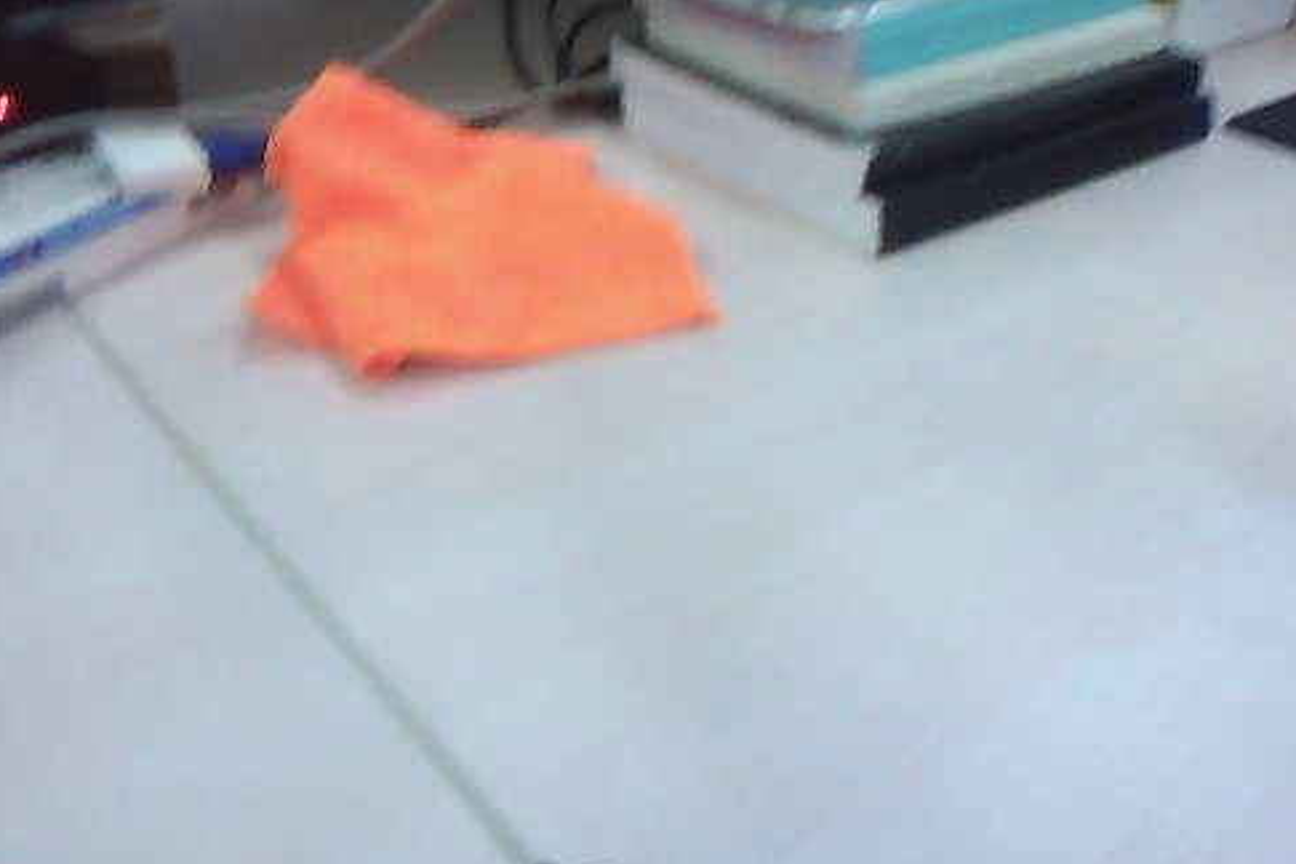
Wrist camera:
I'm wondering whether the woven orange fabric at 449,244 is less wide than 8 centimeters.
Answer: no
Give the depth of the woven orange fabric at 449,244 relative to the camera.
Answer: 523 millimeters
